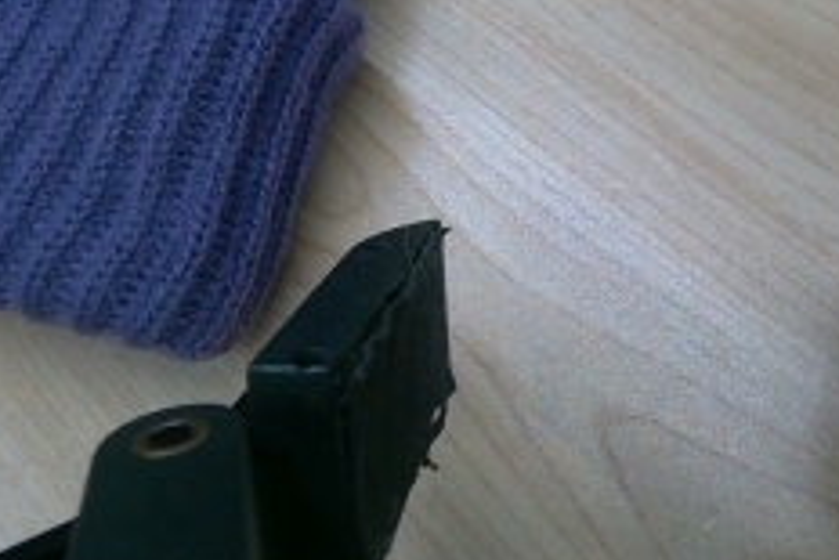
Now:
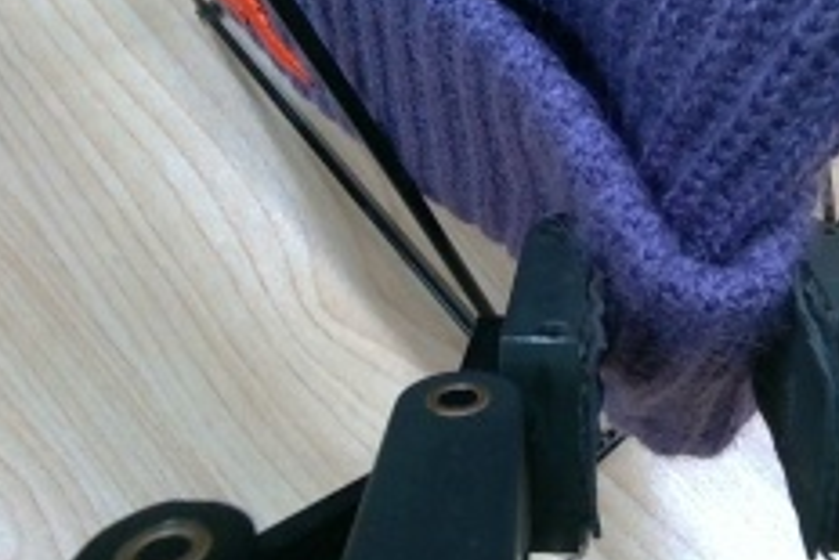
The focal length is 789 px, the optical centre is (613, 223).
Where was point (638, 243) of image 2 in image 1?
moved
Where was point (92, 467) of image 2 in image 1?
[438, 84]
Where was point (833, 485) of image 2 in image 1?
on the gripper
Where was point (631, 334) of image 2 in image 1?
on the gripper
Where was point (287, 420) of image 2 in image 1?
out of view
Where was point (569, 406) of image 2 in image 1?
on the gripper
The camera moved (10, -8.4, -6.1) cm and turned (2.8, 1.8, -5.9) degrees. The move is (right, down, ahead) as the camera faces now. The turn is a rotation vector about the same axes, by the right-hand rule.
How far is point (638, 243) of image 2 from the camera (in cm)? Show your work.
Same point in image 1: it moved, so can't triangulate
Depth ~ 7.3 cm
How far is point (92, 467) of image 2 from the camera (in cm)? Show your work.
Same point in image 1: (438, 84)
Lens distortion: small
With the camera's turn undone = (438, 84) rotated by (-2.8, -1.8, 5.9) degrees = (427, 104)
Parallax in y = 104 - 467 = -363 px
Pixels from centre = 104 - 223 = -119 px
Depth = (focal length * move down - pixels from centre * move ahead) / parallax = (789 * (-8.4) - (-119) * (-6.1)) / (-363) = (-6627.6 - 725.9) / (-363) = -7353.5 / (-363) = 20.3 cm
